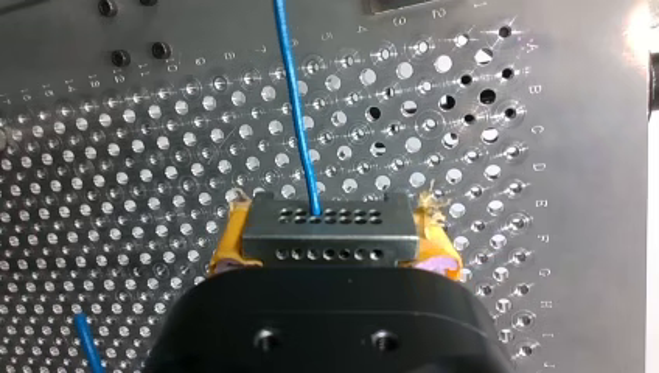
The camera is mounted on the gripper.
(1) Compute the norm of the vector from the connector near [366, 233] to the surface at [154, 316]. Measure in inches. Just the number.
Solution: 11.5
(2) Give the depth of the connector near [366, 233] relative to the camera. Measure in inches. Just the number.
Solution: 4.3
(3) depth from camera for the surface at [589, 233]
Measure in inches. Just the number.
Solution: 10.7
(4) Need the closer of the surface at [154, 316] and the surface at [411, 56] to the camera.
Solution: surface at [411, 56]
(5) Estimate the camera's range to the surface at [167, 229]. Measure in inches. Just the number.
Solution: 12.9
(6) Guess how far the surface at [493, 165] is from the lens. Measure in inches. Just the number.
Solution: 10.7
(7) the camera and the surface at [467, 174] more than 6 inches apart? (yes/no)
Solution: yes
